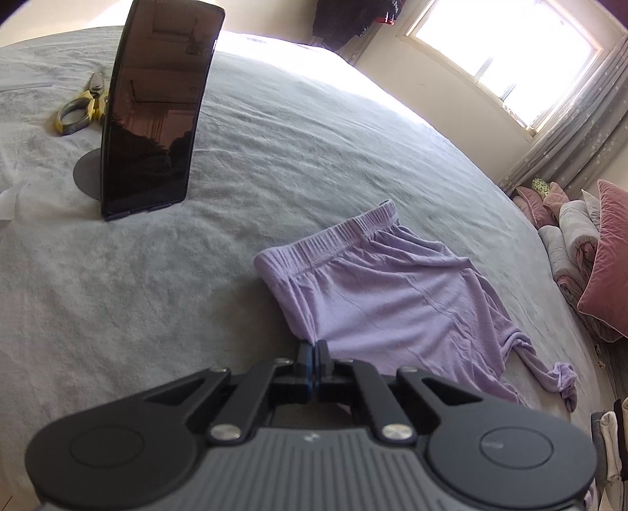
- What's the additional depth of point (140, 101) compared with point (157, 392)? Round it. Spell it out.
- Seven centimetres
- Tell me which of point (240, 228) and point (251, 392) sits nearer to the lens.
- Point (251, 392)
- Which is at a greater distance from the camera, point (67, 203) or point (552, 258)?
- Point (552, 258)
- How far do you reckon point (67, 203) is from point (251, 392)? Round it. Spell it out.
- Twenty centimetres
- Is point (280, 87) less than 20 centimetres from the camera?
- No
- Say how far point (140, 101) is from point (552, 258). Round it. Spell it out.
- One hundred forty-one centimetres
